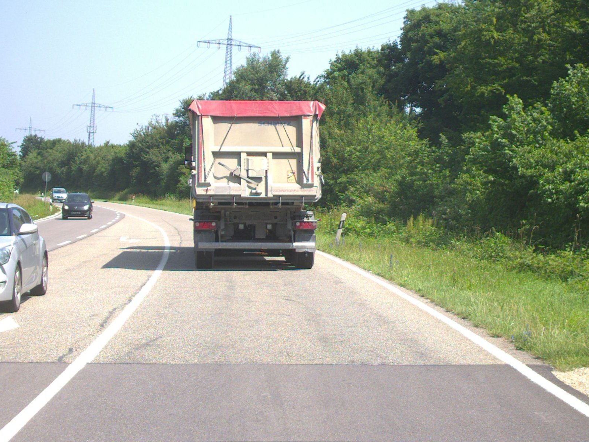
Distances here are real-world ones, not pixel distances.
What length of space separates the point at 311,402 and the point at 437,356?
121 inches

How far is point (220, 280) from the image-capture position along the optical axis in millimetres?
21929

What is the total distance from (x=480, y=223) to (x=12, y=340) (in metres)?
26.9

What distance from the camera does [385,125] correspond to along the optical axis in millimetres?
63893

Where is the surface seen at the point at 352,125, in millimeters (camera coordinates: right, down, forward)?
(3337, -5417, 72457)

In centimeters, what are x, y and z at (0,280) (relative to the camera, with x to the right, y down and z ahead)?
(-374, 75, 1600)

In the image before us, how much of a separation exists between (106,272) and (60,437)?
16.0m

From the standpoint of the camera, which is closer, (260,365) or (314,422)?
(314,422)

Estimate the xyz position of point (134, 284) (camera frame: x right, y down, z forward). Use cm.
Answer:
(-264, 104, 2087)

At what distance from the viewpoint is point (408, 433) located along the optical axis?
322 inches

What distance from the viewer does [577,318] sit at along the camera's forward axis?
15.3m

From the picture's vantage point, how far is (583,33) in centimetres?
4058

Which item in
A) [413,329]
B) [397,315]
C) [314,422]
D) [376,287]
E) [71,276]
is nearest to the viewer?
[314,422]

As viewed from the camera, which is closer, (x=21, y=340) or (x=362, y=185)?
(x=21, y=340)

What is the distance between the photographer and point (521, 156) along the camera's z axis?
109ft

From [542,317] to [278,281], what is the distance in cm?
762

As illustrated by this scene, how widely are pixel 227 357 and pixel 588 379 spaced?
128 inches

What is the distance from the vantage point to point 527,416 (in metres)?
8.94

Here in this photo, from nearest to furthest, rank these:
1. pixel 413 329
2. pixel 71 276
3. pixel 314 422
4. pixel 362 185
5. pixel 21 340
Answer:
pixel 314 422
pixel 21 340
pixel 413 329
pixel 71 276
pixel 362 185

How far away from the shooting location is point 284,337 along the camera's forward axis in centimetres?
1340

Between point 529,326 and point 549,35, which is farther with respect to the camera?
point 549,35

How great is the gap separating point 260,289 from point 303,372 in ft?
30.1

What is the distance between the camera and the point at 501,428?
27.8ft
